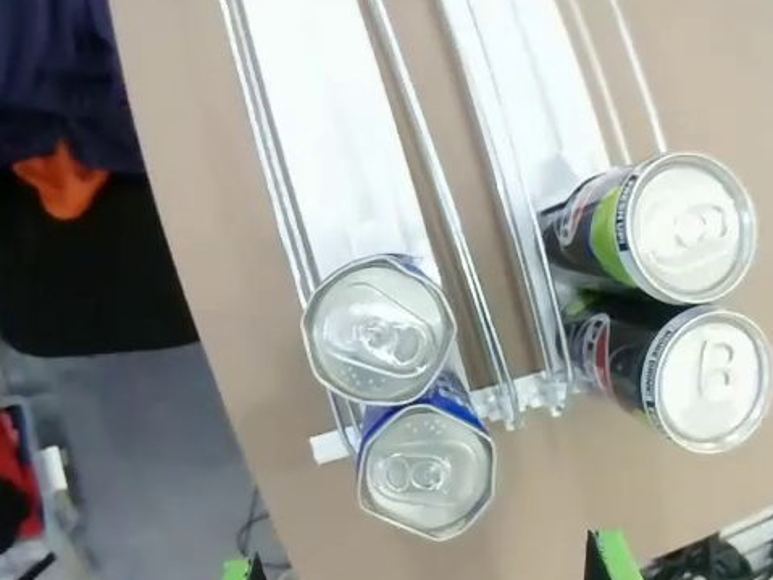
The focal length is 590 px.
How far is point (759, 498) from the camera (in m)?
0.365
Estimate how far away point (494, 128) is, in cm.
31.5
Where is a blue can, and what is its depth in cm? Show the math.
Pixel: (426, 459)
Endpoints: (358, 497), (489, 434)
Size in pixels = √((489 - 358)² + (497 - 434)²) = 145 px
Real size ≈ 5.2 cm
Depth = focal length × real size / size in pixels = 590 × 5.2 / 145 = 21.2 cm
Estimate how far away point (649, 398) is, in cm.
20.1
